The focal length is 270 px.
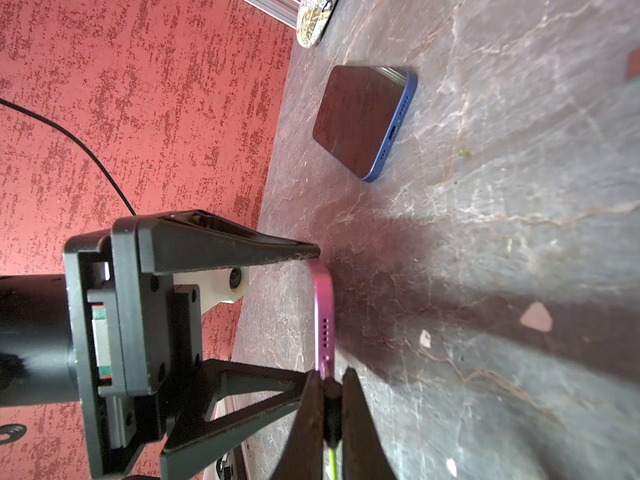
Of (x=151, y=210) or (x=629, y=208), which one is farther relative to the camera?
(x=151, y=210)

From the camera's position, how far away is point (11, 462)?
464 mm

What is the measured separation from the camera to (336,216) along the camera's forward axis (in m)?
0.23

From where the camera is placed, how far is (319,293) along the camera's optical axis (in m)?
0.11

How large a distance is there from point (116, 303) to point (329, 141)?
20.2 centimetres

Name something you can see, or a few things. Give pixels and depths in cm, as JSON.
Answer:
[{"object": "blue-edged phone", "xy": [359, 120], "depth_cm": 20.6}]

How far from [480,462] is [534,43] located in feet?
0.48

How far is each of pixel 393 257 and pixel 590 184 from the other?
0.09 m

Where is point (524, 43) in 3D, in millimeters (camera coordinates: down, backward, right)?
(-74, -105, 83)

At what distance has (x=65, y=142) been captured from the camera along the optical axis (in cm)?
46.6

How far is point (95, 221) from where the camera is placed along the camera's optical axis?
1.604 feet

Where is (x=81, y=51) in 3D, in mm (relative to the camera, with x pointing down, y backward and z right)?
(-302, -468, -410)

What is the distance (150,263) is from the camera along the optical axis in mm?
108

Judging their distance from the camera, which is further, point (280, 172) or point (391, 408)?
point (280, 172)

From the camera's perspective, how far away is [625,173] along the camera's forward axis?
0.237 feet

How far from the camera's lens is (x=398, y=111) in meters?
0.17

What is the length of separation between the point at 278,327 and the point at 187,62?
51.8cm

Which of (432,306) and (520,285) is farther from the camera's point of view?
(432,306)
